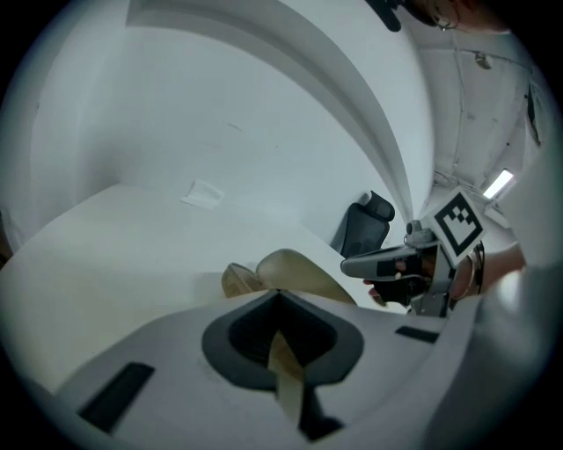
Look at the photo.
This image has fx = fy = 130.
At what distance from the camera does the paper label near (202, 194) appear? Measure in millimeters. It's about 426 mm away.
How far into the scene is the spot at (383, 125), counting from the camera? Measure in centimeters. It's 53 cm away.
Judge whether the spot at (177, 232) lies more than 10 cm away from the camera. Yes.
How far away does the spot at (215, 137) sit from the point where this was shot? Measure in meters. Depth: 0.36 m.
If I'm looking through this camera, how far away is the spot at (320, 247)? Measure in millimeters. Maybe 499 mm.
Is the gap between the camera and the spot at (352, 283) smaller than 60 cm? Yes.
